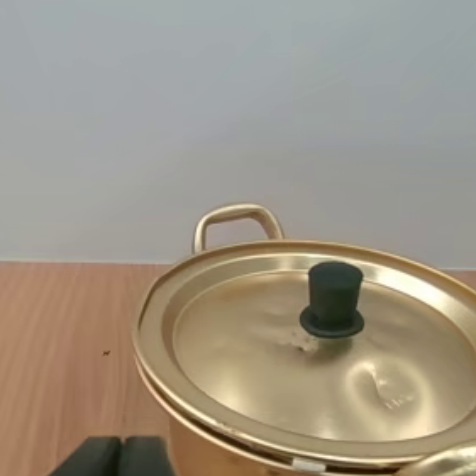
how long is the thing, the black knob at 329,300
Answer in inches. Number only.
1.3
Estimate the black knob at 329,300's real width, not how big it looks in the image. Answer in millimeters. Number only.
20
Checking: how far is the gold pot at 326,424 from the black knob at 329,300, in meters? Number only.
0.056
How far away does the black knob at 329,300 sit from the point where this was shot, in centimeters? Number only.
27.1
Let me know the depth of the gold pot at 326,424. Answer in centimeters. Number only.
23.9
